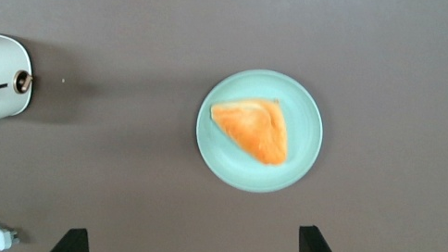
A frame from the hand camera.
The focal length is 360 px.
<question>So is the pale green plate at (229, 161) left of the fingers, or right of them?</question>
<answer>right</answer>
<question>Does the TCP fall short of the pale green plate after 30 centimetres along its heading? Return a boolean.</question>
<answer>true</answer>
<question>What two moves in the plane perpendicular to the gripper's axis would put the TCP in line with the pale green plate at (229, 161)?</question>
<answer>2.3 centimetres right and 10.2 centimetres down</answer>
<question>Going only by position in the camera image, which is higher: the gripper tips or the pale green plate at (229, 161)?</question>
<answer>the pale green plate at (229, 161)</answer>
